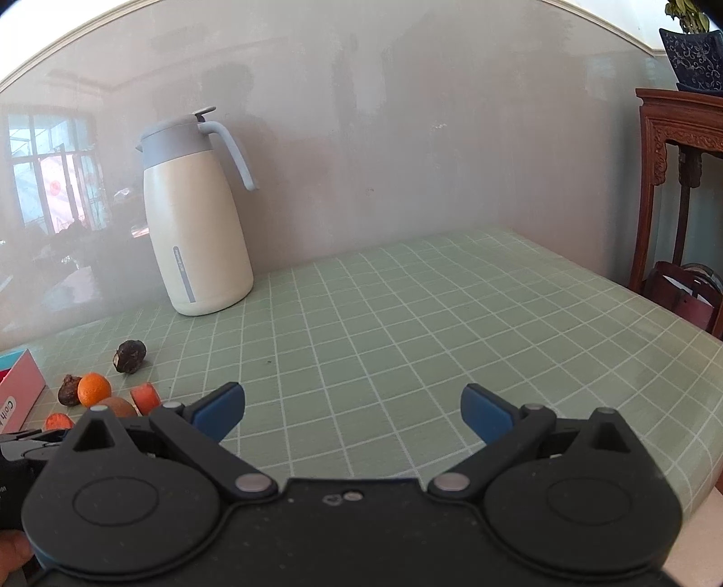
From where the camera is, is the spot at (446, 175) the more distant one compared to the spot at (164, 249)?
Options: Yes | No

Yes

In this image, is the spot at (279, 214) over 10 inches away from the camera?
Options: No | Yes

Yes

What's the camera's distance to the spot at (296, 76)?
Options: 26.2 inches | 68.8 inches | 42.4 inches | 16.1 inches

16.1 inches

From the viewpoint of this shot, is the spot at (321, 222) under 30 inches away?
Options: No | Yes

Yes

Need the farther of the spot at (233, 406) and the spot at (546, 527) from the camera.
Options: the spot at (233, 406) | the spot at (546, 527)

the spot at (233, 406)

how far apart the spot at (546, 527) and the spot at (233, 406)
Options: 8.9 inches | 4.2 inches

4.2 inches

How far is the spot at (296, 76) away from the spot at (164, 249)?
Options: 12.3 inches | 51.9 inches | 19.9 inches | 32.1 inches

12.3 inches

